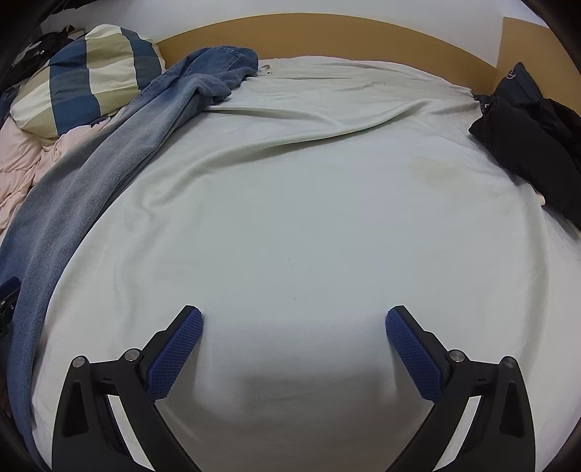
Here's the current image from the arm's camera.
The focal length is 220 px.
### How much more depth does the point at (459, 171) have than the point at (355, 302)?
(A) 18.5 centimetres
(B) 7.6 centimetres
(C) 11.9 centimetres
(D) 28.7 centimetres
B

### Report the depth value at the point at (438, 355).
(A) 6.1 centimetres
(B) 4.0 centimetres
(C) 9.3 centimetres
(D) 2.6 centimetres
A

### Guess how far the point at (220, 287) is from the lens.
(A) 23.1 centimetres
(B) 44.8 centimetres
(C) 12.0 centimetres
C

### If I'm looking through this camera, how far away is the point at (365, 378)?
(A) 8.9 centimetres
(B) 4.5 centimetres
A

